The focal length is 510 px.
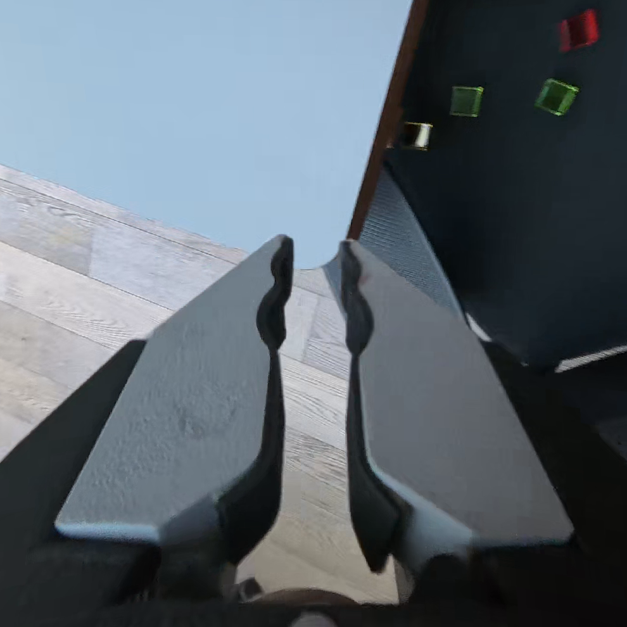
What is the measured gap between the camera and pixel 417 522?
0.223ft

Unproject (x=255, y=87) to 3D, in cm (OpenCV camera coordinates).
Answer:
(-3.0, -11.8, 26.0)

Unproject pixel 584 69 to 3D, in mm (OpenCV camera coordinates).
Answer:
(254, -231, 466)

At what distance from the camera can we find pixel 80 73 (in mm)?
292

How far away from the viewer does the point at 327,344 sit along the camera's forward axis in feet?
3.723

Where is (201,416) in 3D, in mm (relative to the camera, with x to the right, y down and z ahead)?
(-18, 16, 81)

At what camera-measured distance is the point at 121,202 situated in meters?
0.303

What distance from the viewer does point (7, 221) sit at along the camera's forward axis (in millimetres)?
1343

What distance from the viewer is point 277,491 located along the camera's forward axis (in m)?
0.078

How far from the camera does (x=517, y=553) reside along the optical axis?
6.3 centimetres

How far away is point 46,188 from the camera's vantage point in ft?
4.189

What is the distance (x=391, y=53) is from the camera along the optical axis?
0.234 metres
